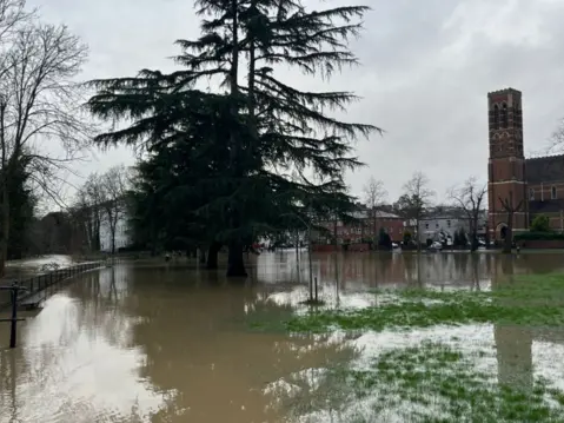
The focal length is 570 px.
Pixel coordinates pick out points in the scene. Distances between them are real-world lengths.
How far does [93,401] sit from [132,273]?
28687 mm

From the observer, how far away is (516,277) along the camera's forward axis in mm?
26238

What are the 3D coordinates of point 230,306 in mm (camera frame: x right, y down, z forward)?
(-1537, 2828, 16808)

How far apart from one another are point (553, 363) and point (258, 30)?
64.8 ft

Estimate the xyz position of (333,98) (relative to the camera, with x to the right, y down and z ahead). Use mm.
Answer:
(2416, -5275, 26445)

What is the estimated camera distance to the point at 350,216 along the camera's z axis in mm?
26510

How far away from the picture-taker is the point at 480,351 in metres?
9.50

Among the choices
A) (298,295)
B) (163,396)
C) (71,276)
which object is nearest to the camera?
(163,396)

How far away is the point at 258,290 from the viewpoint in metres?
21.7

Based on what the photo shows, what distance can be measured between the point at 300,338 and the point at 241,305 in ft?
20.0

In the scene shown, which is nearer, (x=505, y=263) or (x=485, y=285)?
(x=485, y=285)

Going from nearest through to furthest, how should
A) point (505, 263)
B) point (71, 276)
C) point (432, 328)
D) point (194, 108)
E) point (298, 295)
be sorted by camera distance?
point (432, 328) < point (298, 295) < point (194, 108) < point (71, 276) < point (505, 263)

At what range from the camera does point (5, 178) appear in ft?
80.2

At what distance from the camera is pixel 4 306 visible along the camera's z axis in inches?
662

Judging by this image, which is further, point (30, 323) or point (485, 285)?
point (485, 285)

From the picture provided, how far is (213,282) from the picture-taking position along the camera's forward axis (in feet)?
84.7

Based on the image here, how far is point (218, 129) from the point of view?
1040 inches

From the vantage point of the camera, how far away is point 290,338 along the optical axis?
11.2 m

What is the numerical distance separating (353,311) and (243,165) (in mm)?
12581

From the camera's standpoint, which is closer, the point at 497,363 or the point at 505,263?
the point at 497,363

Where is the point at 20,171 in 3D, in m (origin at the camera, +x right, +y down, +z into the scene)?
(-12.21, -1.87, 26.43)

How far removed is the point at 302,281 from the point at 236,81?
394 inches

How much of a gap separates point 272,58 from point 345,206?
7881mm
